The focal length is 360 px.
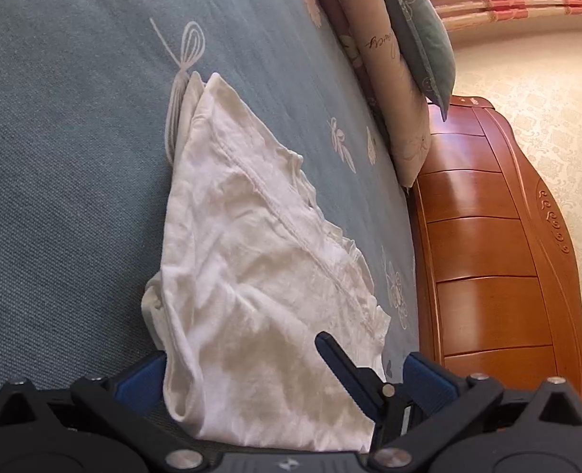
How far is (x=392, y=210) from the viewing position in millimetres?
941

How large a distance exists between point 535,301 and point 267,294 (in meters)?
1.114

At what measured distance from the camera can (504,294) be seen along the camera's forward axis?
1006mm

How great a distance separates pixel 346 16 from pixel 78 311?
3.147 ft

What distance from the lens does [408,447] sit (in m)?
0.059

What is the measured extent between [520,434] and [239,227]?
0.664 ft

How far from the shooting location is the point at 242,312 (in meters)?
0.216

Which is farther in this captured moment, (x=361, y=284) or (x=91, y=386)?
(x=361, y=284)

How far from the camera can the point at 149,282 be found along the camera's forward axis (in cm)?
15.9

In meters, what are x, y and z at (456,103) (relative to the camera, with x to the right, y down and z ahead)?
(0.869, -0.722, 1.648)

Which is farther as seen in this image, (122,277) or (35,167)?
(122,277)

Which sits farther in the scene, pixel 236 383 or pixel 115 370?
pixel 236 383

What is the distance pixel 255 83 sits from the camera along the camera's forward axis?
33.5 centimetres

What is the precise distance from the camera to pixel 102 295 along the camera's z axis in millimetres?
144

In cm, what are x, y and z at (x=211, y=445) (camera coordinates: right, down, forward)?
(-4.9, 12.6, 18.6)

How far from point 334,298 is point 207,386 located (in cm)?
20.4

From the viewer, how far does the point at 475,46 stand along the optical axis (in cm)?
209.0

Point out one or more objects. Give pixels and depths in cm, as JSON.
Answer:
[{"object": "white garment", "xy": [254, 283], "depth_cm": 23.5}, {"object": "blue-green bed cover", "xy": [30, 140], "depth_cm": 11.9}]
